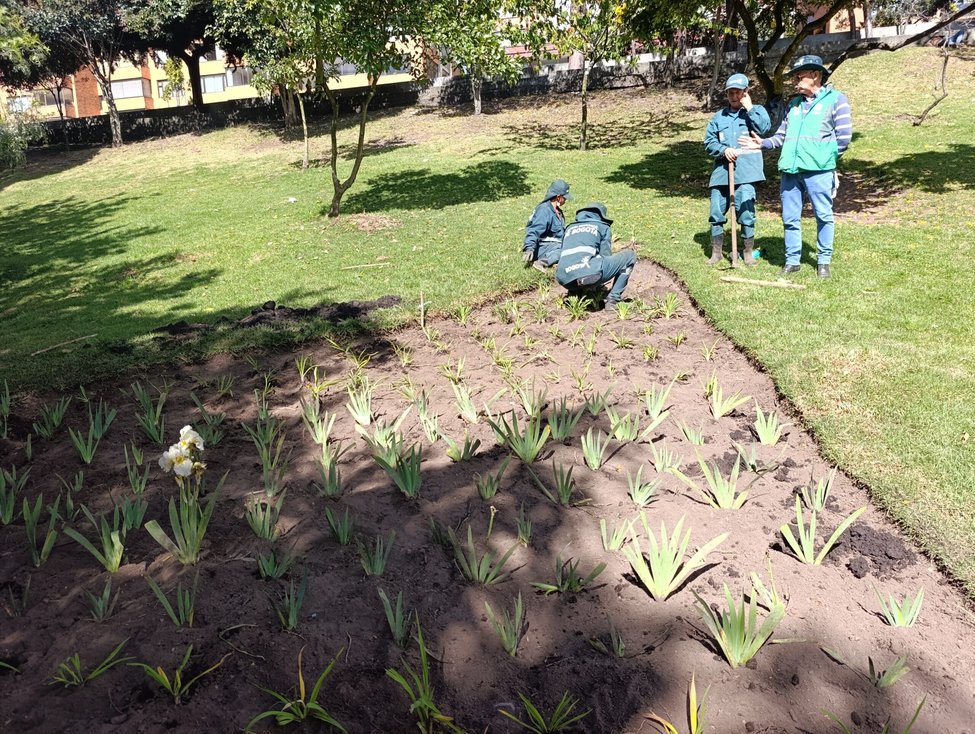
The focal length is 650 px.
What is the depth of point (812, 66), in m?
5.125
